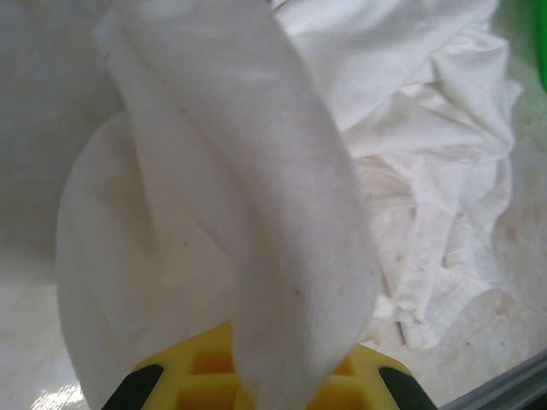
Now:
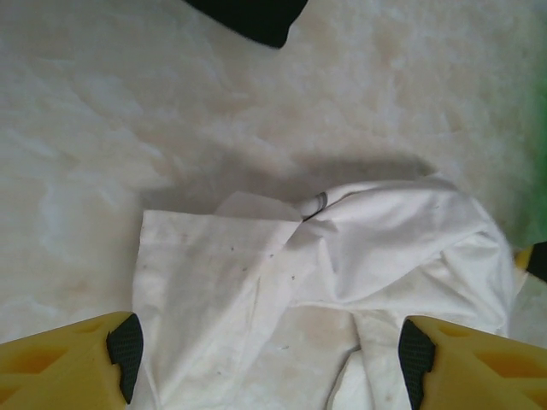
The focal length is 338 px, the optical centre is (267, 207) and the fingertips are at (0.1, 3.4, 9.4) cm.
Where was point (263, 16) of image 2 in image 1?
out of view
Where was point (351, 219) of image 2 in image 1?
[310, 28]
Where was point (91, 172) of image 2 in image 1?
out of view
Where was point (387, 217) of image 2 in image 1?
[360, 15]
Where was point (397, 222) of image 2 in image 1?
[374, 19]
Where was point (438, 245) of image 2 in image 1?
[435, 39]
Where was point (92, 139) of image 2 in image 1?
out of view
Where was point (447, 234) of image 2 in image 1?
[446, 18]
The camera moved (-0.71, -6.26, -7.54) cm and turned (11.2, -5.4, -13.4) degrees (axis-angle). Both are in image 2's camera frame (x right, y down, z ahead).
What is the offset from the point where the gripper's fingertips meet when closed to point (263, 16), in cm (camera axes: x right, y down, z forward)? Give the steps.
In image 1: out of view, so can't triangulate
Depth by eye ≈ 25.3 cm
Right of the camera ≈ -0.3 cm
Down from the camera ≈ -14.5 cm
From the fingertips = (right, down, depth) − fingertips = (-0.3, -14.5, 25.3) − (0.1, 3.4, 9.4) = (-0.4, -17.9, 15.9) cm
Between the fingers? no
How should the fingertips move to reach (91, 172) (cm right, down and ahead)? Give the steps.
In image 1: out of view, so can't triangulate
Depth by eye ≈ 22.4 cm
Right of the camera ≈ -11.9 cm
Down from the camera ≈ -2.4 cm
From the fingertips = (right, down, depth) − fingertips = (-11.9, -2.4, 22.4) − (0.1, 3.4, 9.4) = (-12.0, -5.8, 13.0) cm
Between the fingers? no
